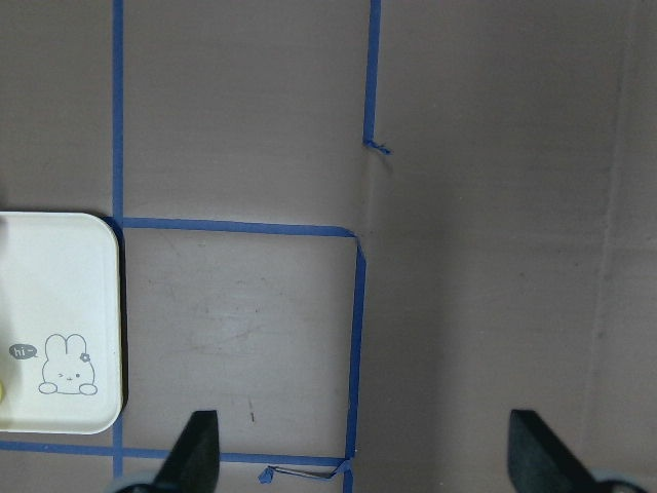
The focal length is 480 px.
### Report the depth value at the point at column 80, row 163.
459 mm

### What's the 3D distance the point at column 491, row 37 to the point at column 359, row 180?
180 mm

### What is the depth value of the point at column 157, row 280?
472 mm

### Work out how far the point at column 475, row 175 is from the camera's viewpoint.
459 mm

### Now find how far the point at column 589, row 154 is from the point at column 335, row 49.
263 mm

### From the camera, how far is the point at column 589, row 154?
457 mm

